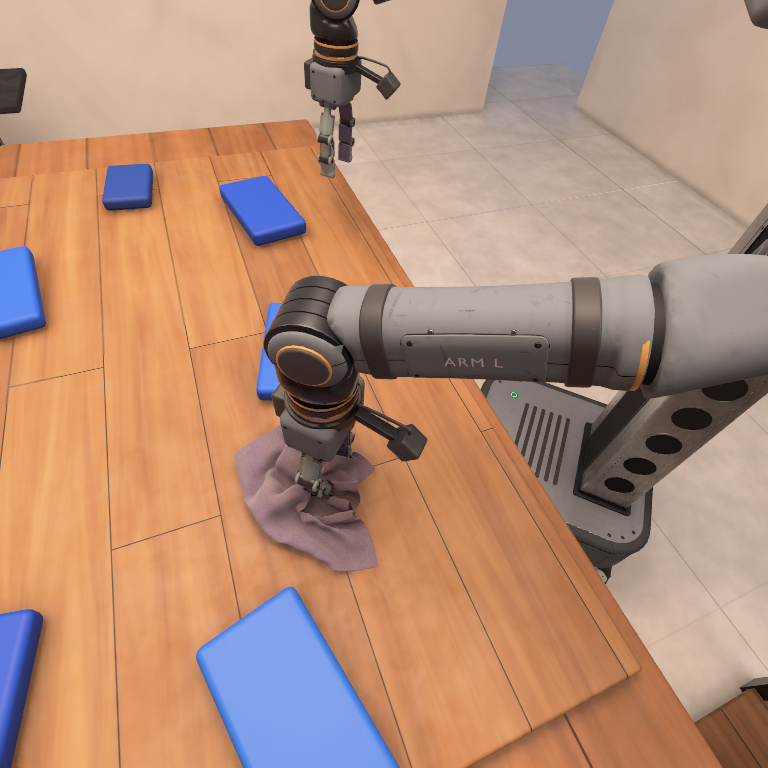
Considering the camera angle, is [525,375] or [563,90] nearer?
[525,375]

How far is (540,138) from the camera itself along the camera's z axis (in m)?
2.824

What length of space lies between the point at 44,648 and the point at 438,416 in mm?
469

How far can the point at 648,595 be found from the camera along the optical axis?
3.864 ft

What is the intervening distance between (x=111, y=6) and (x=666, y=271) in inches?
106.05

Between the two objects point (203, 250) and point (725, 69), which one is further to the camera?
point (725, 69)

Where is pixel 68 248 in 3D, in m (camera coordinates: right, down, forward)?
(-0.524, -0.225, 0.756)

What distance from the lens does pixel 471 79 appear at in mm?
2806

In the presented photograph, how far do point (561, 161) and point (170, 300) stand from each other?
104.49 inches

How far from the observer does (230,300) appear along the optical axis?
0.709 m

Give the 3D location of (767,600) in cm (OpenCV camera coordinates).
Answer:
(100.5, 56.7, 119.3)

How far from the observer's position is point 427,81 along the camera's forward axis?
2716 millimetres

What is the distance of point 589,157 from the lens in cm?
271.3

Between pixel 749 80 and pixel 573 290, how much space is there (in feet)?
9.460

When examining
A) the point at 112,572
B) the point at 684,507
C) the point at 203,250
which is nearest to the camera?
the point at 112,572

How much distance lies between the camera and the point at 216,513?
50.1cm

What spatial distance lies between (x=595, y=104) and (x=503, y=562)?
3473 millimetres

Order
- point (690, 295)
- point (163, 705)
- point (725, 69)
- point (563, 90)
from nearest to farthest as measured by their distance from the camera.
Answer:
1. point (690, 295)
2. point (163, 705)
3. point (725, 69)
4. point (563, 90)

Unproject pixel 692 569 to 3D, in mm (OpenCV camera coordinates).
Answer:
(833, 501, 1228)

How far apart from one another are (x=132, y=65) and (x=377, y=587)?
2.681 meters

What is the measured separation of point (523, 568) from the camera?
48.9 centimetres

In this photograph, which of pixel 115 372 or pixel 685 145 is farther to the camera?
pixel 685 145

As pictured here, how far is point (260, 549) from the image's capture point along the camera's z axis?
0.481 meters
